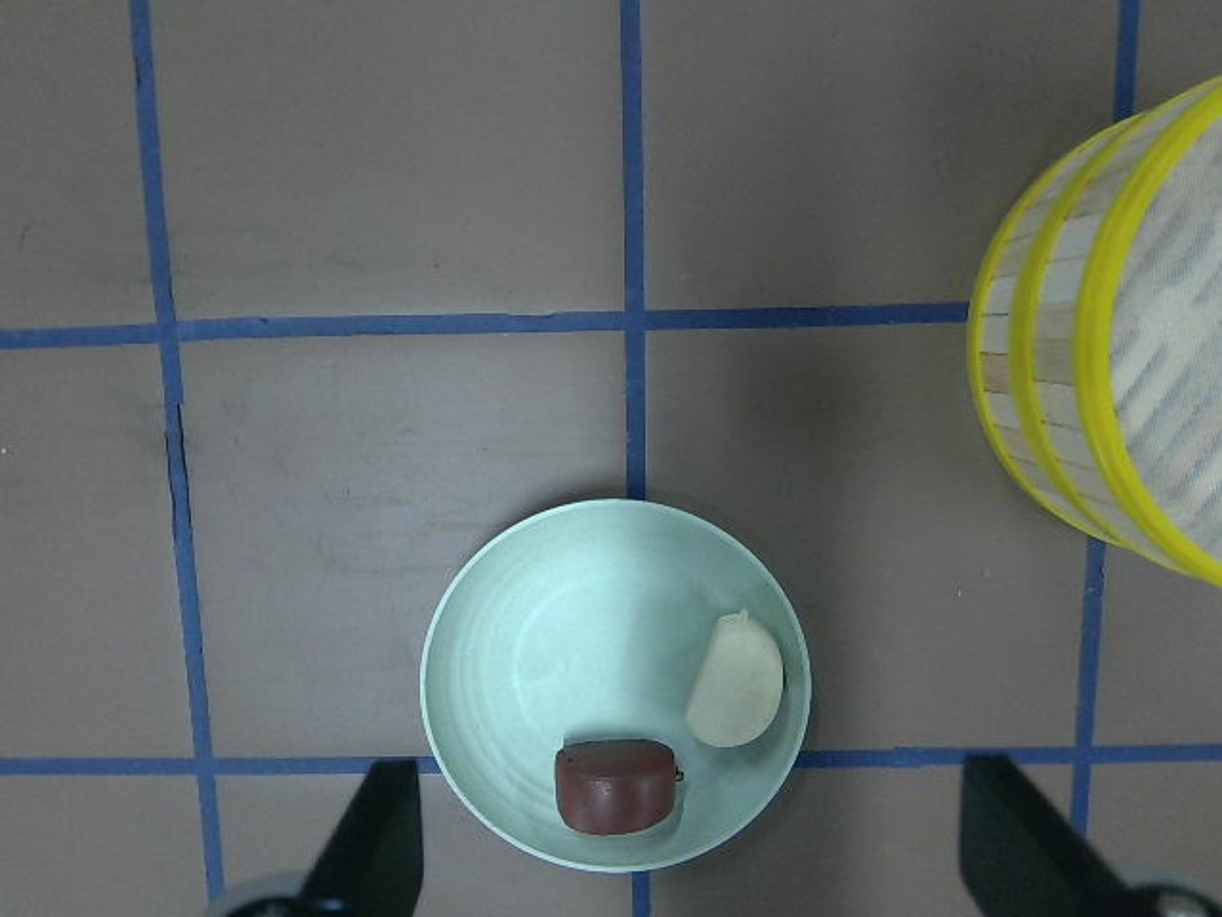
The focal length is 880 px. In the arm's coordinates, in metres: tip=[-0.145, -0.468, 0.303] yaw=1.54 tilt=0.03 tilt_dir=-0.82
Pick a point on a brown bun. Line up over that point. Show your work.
Brown bun: at (615, 788)
Going straight down, the gripper lands at: (655, 503)
Offset right in the image ≈ -0.020 m
Offset up in the image ≈ -0.141 m
Image right, in the arm's axes = (cos(yaw), sin(yaw)) = (cos(1.54), sin(1.54)) = (0.031, 1.000)
Image up, in the arm's axes = (-sin(yaw), cos(yaw)) = (-1.000, 0.031)
Move = offset right * image right + offset up * image up = -0.020 * (0.031, 1.000) + (-0.141) * (-1.000, 0.031) = (0.140, -0.024) m
New position = tip + move = (-0.145, -0.468) + (0.140, -0.024) = (-0.005, -0.492) m
Length of the move = sqrt(0.140^2 + (-0.024)^2) = 0.142 m
Already lined up (within 0.02 m)? 0.142 >= 0.02, so no
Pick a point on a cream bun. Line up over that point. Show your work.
Cream bun: at (736, 682)
Going straight down, the gripper lands at: (655, 503)
Offset right in the image ≈ 0.040 m
Offset up in the image ≈ -0.087 m
Image right, in the arm's axes = (cos(yaw), sin(yaw)) = (cos(1.54), sin(1.54)) = (0.031, 1.000)
Image up, in the arm's axes = (-sin(yaw), cos(yaw)) = (-1.000, 0.031)
Move = offset right * image right + offset up * image up = 0.040 * (0.031, 1.000) + (-0.087) * (-1.000, 0.031) = (0.088, 0.037) m
New position = tip + move = (-0.145, -0.468) + (0.088, 0.037) = (-0.057, -0.431) m
Length of the move = sqrt(0.088^2 + 0.037^2) = 0.095 m
Already lined up (within 0.02 m)? 0.095 >= 0.02, so no
